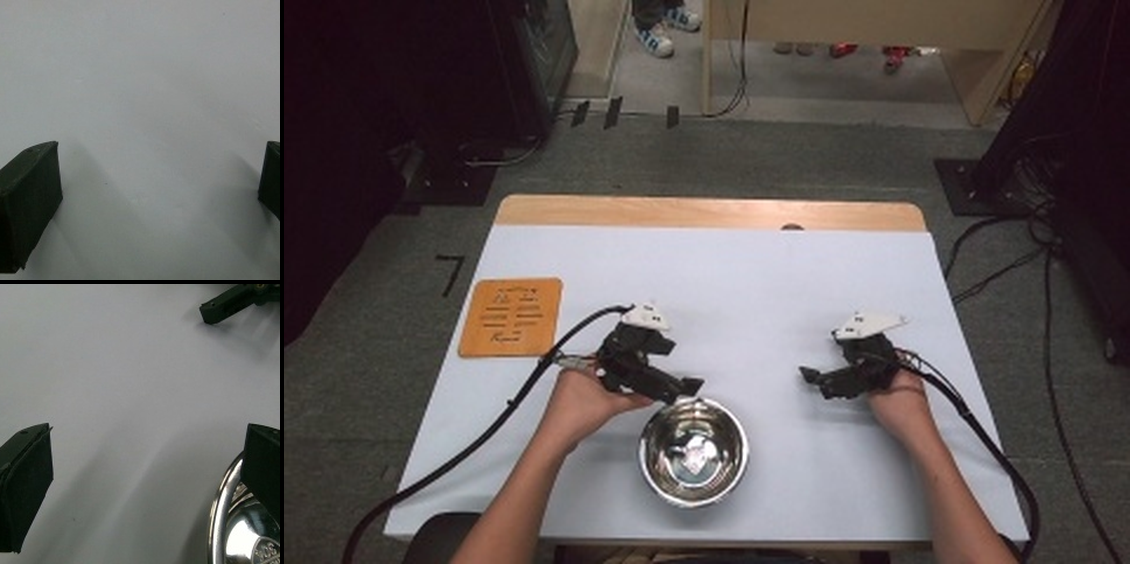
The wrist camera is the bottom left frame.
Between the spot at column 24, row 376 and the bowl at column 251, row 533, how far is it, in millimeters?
171mm
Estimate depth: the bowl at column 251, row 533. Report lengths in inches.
5.9in
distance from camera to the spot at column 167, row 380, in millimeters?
195mm
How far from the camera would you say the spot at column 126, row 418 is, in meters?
0.171m
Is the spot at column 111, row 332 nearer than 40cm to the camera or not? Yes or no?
yes
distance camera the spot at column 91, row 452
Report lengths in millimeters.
154mm
